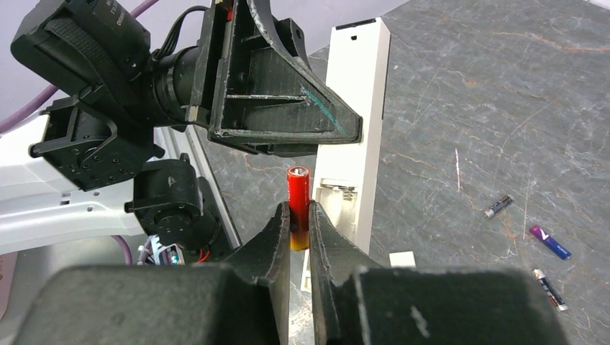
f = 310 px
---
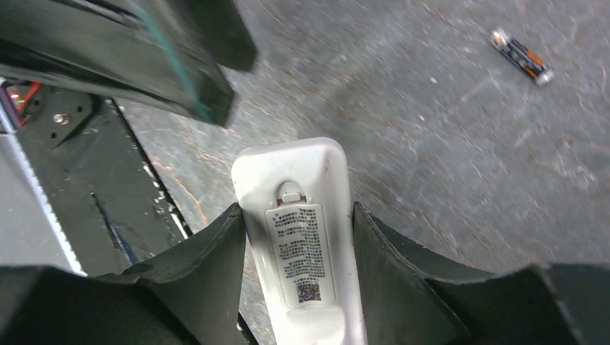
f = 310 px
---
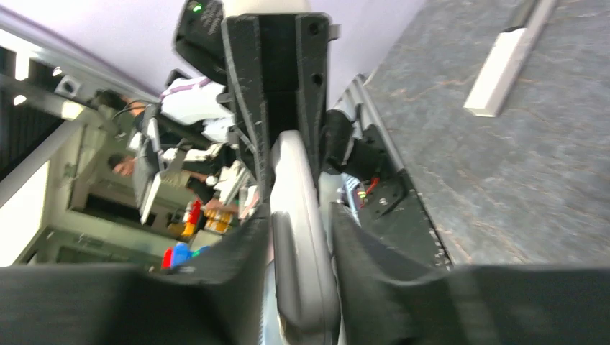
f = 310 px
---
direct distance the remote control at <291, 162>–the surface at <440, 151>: 32.5 centimetres
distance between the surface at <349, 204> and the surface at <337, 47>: 36.9 centimetres
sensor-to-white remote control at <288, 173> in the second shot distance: 12.6 centimetres
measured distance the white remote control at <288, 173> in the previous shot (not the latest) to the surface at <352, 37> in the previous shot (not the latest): 14.3 centimetres
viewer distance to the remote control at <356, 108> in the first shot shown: 16.4 centimetres
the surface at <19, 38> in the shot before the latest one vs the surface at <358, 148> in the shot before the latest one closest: the surface at <19, 38> in the shot before the latest one
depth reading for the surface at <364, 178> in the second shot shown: 22.0 centimetres
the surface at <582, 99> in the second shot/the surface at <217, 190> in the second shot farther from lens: the surface at <217, 190> in the second shot
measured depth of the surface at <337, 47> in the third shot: 70.7 centimetres
